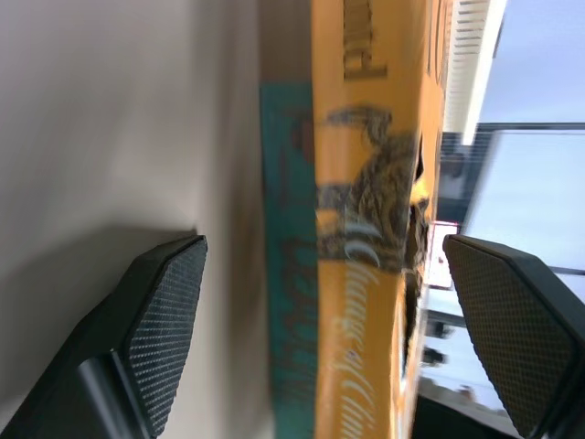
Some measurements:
Say the depth of pixel 356,144.
=> About 3.4 inches
Measure pixel 289,411 to pixel 193,112, straight line.
=> About 5.5 inches
If I drew a straight line from pixel 490,373 to pixel 380,240, how long would it be?
=> About 1.5 inches
Need depth of pixel 204,242 from the camera.
=> About 4.0 inches
